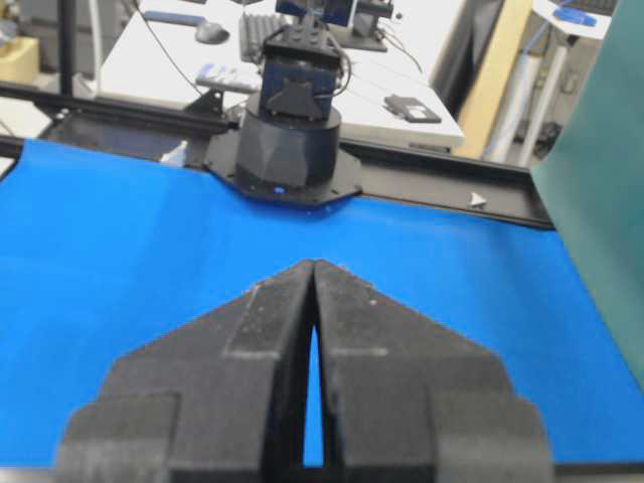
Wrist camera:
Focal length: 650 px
Prompt: Range to the surface at x=209, y=126?
Options: 0.538 m | 0.901 m
Response: 0.901 m

Prompt: Estimate how far from the lens the surface at x=257, y=99 is.
Options: 0.802 m | 1.272 m
Response: 0.802 m

Prompt: Measure how far the surface at x=279, y=107 and the surface at x=209, y=126 are from each other.
Options: 0.314 m | 0.607 m | 0.084 m | 0.163 m
Response: 0.163 m

Prompt: Is the camera more than 0.55 m away from the surface at x=394, y=161?
Options: No | Yes
Response: Yes

Prompt: which one closer to camera, the surface at x=112, y=422 or the surface at x=509, y=352?
Options: the surface at x=509, y=352 | the surface at x=112, y=422
Response: the surface at x=112, y=422

Prompt: which one is more distant the surface at x=279, y=107 or the surface at x=59, y=422
Options: the surface at x=279, y=107 | the surface at x=59, y=422
Response: the surface at x=279, y=107

